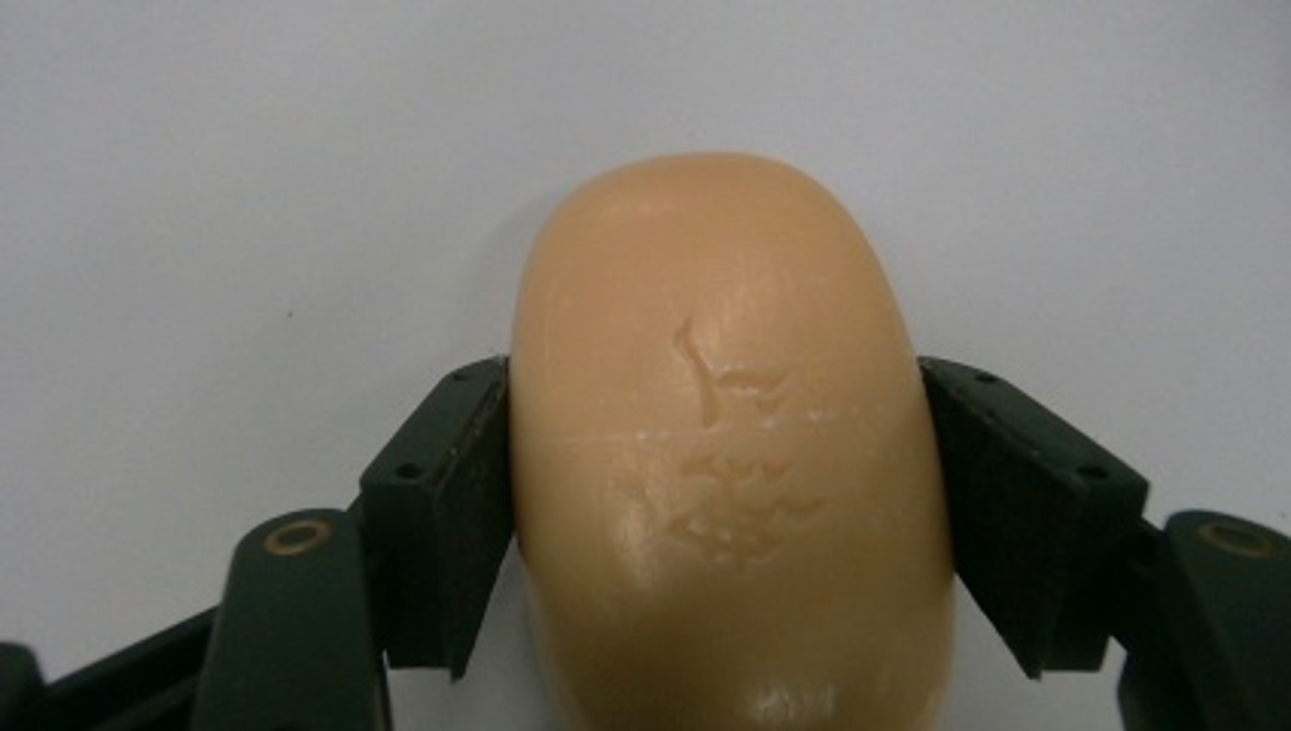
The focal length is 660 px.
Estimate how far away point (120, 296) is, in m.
0.117
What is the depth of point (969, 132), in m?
0.128
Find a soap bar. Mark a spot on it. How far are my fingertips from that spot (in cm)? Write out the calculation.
Where the fingertips would meet: pixel (705, 403), depth ≈ 11.2 cm
Soap bar: pixel (729, 479), depth ≈ 7.3 cm
Ahead = object depth − fingertip depth = 7.3 − 11.2 = -3.9 cm
Right of the fingertips ≈ -0.1 cm
Down from the fingertips ≈ 0.6 cm
Straight-line distance = √(ahead² + right² + down²) = √((-3.9)² + (-0.1)² + 0.6²) = 3.9 cm
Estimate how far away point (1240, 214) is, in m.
0.123
